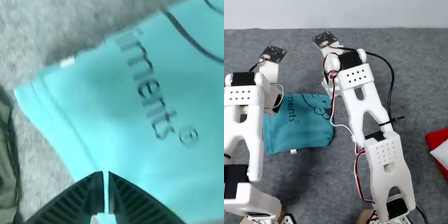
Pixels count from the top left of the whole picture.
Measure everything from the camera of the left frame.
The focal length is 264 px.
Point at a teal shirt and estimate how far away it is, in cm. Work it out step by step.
Location: (184, 110)
Opposite edges: (141, 22), (196, 222)
Span in the image = √((196 − 141)² + (222 − 22)²) = 207 px
Physical span ≈ 13.2 cm
Distance = focal length × physical span ÷ span in the image = 264 × 13.2 ÷ 207 = 16.8 cm
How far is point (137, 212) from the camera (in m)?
0.101
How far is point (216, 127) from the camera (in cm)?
16.4
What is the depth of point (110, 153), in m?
0.169
